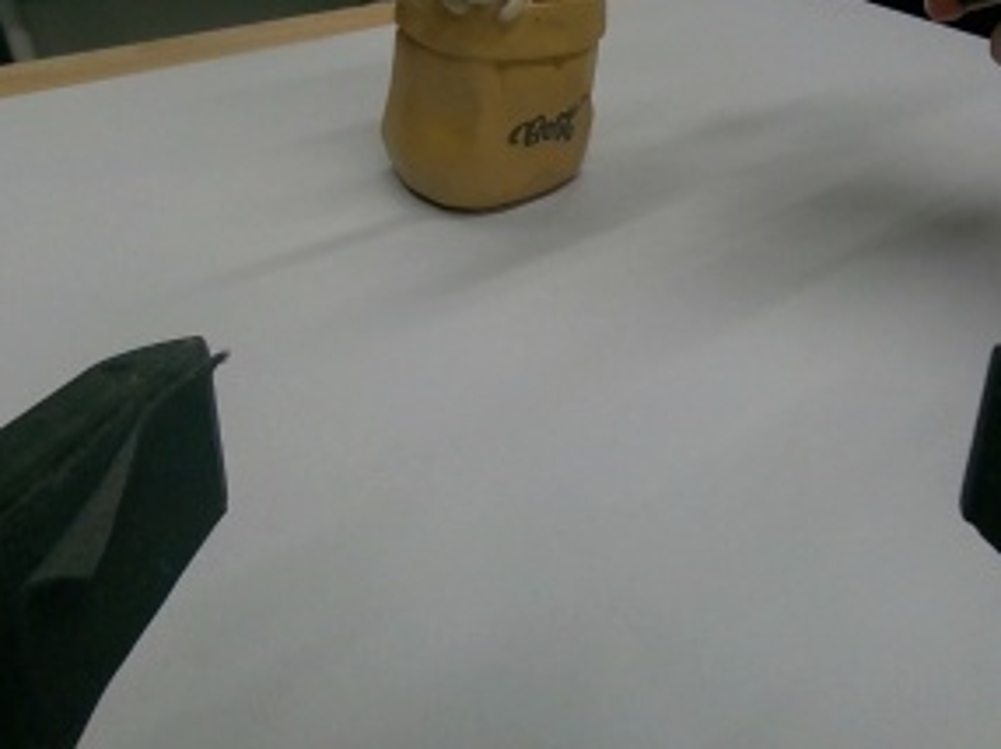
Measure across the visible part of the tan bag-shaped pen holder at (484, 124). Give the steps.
Real span: about 7.4 cm
Opposite edges: (392, 68), (590, 92)
Apparent span = sqrt((590 - 392)^2 + (92 - 68)^2) = 199 px
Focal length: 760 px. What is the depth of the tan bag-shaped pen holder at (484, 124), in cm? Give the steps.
Distance from the camera = focal length * real span / apparent span = 760 * 7.4 / 199 = 28.3 cm
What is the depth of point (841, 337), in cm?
25.2
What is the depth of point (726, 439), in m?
0.21
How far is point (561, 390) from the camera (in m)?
0.22
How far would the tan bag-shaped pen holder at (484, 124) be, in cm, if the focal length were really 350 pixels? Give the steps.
Distance from the camera = focal length * real span / apparent span = 350 * 7.4 / 199 = 13.0 cm
